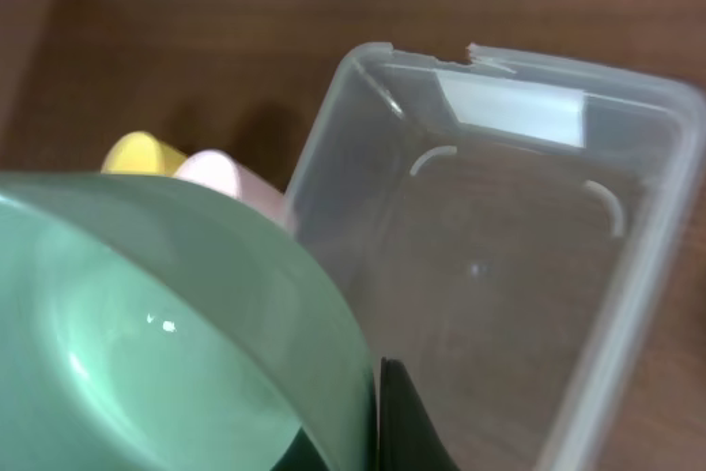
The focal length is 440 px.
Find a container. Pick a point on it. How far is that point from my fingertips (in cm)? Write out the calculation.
Where the fingertips would meet: pixel (356, 386), depth ≈ 9.5 cm
Container: pixel (493, 185), depth ≈ 30.1 cm
Forward = object depth - fingertip depth = 30.1 - 9.5 = 20.6 cm
Right of the fingertips ≈ 9.2 cm
Down from the fingertips ≈ -6.1 cm
Total distance = √(forward² + right² + down²) = √(20.6² + 9.2² + (-6.1)²) = 23.4 cm
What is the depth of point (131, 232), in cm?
6.8
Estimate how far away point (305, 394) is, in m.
0.070
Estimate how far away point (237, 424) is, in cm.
12.8
